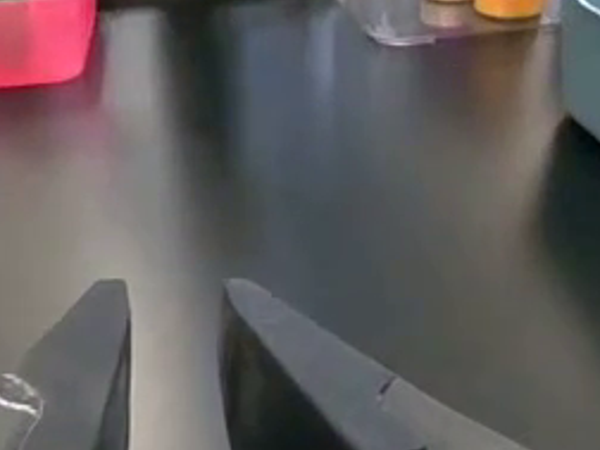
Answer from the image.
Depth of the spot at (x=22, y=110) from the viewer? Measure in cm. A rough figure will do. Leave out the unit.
50

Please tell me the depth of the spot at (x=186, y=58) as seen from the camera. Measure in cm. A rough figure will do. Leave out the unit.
57

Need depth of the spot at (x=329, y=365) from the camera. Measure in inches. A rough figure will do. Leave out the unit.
3

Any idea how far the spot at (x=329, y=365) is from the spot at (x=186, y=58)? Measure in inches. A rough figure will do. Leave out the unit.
20

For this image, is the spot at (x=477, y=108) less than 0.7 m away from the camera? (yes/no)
yes

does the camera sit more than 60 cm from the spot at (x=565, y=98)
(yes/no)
no

